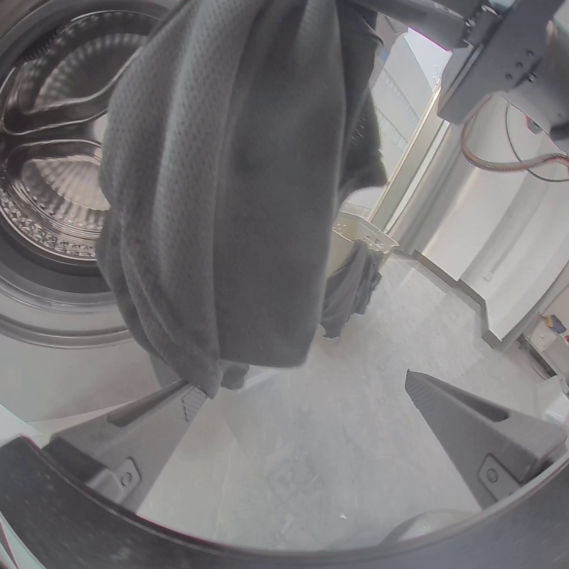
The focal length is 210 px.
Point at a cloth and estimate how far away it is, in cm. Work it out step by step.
Position in the image: (351, 284)
Opposite edges: (325, 336), (369, 248)
Span in pixels = sqrt((369 - 325)^2 + (336 - 248)^2) = 98 px
Actual span: about 31.0 cm
Depth = focal length * actual span / span in pixels = 210 * 31.0 / 98 = 66.4 cm
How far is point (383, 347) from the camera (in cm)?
81.7
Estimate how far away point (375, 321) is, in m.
0.95
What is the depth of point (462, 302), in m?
1.82
